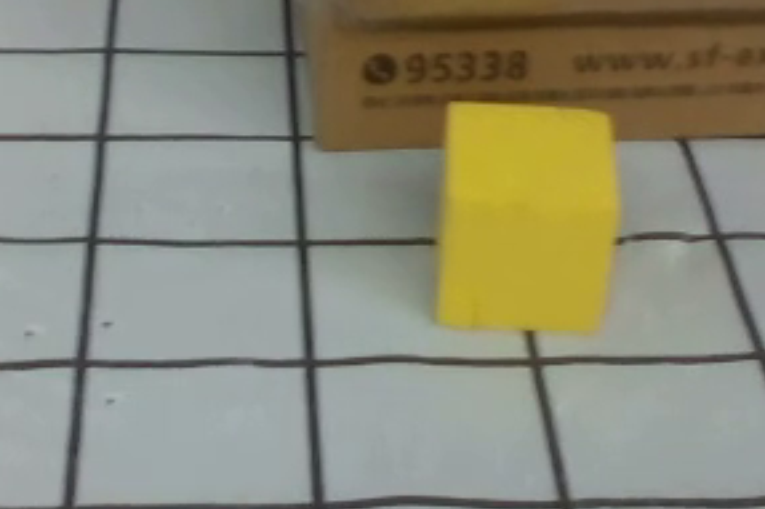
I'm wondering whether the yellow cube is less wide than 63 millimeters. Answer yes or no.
yes

